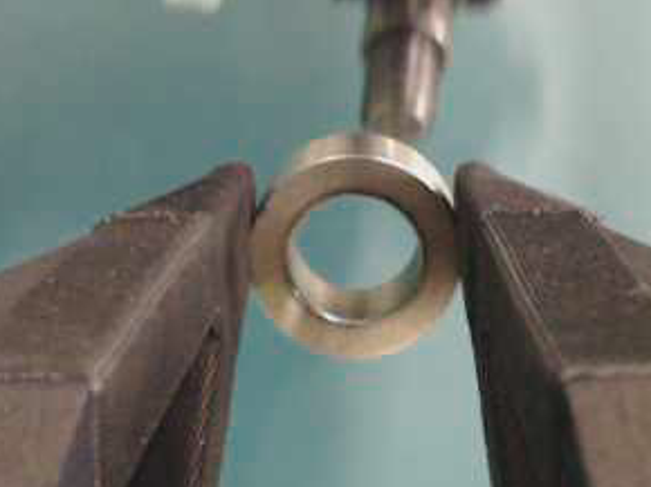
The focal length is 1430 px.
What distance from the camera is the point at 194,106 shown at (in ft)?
0.877

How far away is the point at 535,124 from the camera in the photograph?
0.271 metres

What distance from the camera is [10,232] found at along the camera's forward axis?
0.258 meters

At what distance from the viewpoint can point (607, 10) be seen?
0.278 metres

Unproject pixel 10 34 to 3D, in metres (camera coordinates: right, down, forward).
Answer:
(-0.058, -0.039, 0.265)

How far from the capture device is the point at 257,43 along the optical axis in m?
0.269

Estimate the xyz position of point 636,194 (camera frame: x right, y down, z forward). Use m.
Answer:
(0.059, -0.009, 0.271)

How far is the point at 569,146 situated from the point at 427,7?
0.119 meters

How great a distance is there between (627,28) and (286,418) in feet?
0.333

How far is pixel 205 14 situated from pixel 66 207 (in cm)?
4.5

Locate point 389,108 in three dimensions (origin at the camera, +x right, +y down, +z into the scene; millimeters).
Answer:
(7, -15, 155)

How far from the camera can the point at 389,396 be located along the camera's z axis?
258 millimetres

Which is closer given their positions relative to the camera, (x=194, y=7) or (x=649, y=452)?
(x=649, y=452)

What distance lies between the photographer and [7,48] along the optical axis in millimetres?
265

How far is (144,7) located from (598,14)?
88mm

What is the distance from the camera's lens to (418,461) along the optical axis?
0.254m

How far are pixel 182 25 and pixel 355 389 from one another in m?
0.075

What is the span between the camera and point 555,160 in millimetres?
269

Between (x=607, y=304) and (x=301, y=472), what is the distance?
15.7 centimetres
